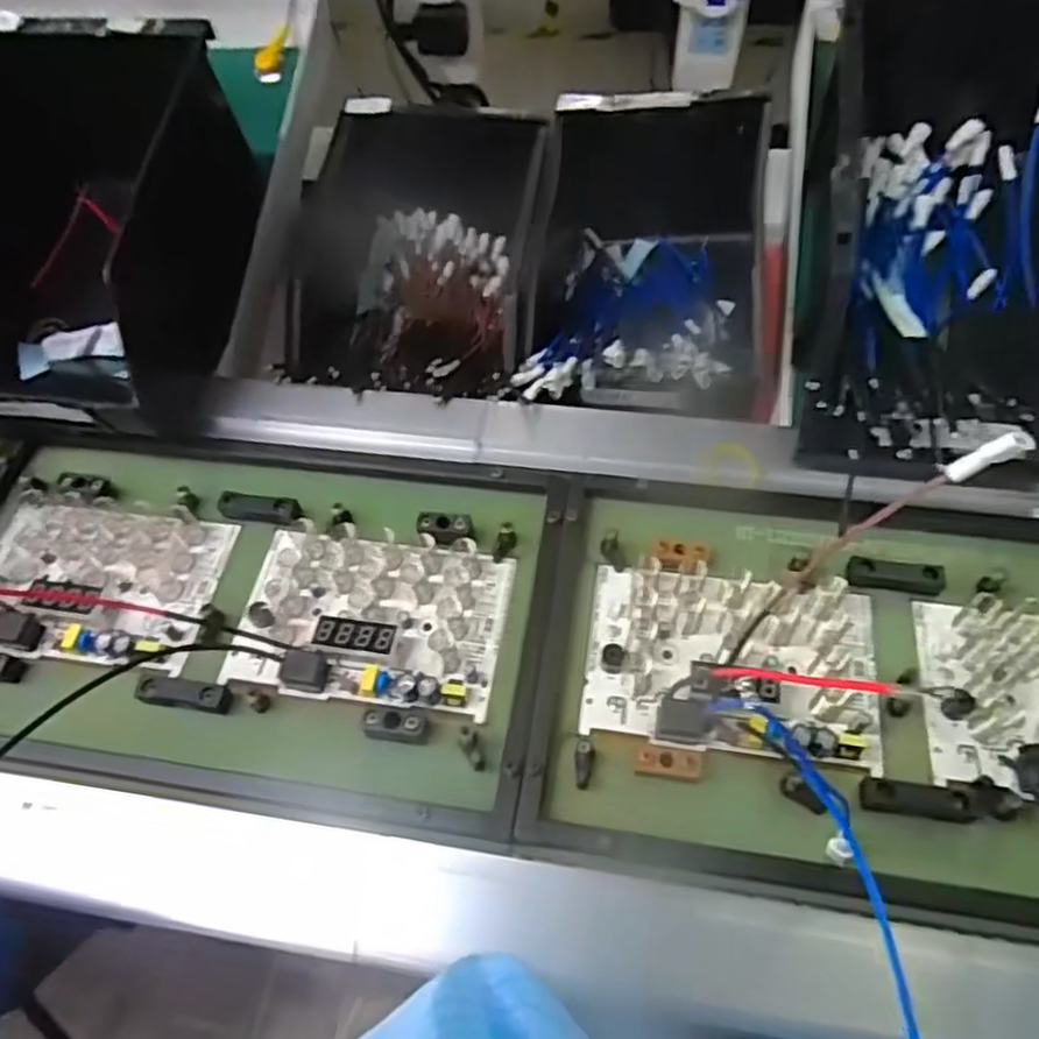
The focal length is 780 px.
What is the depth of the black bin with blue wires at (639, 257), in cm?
55.1
